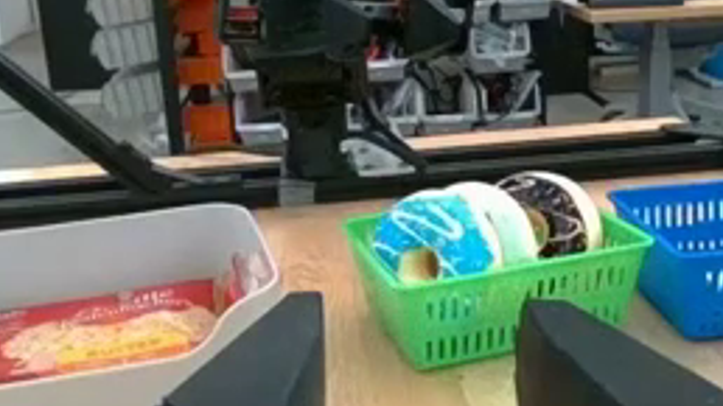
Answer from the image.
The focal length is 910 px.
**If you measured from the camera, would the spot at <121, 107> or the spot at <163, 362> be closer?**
spot at <163, 362>

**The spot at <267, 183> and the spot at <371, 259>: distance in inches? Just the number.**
11

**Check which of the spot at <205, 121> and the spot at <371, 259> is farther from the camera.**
spot at <205, 121>

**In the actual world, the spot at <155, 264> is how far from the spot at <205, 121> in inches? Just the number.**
103

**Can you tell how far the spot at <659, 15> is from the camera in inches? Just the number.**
88

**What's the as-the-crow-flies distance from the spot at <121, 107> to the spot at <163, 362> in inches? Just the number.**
122

